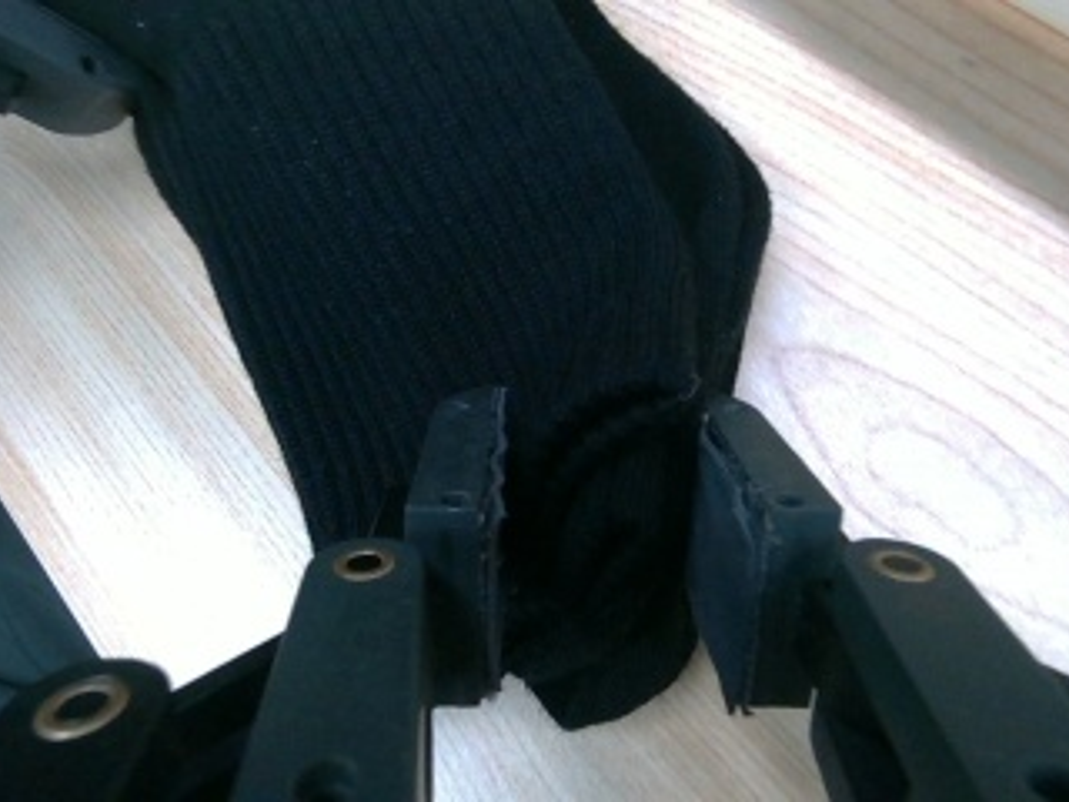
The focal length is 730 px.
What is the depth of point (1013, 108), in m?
0.119
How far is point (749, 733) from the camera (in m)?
0.111
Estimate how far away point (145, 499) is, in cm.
14.8
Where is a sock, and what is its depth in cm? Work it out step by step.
Location: (469, 205)
Edges: (272, 420), (767, 202)
Apparent size = sqrt((767 - 272)^2 + (420 - 202)^2) = 541 px
Actual size ≈ 8.2 cm
Depth = focal length * actual size / apparent size = 730 * 8.2 / 541 = 11.1 cm
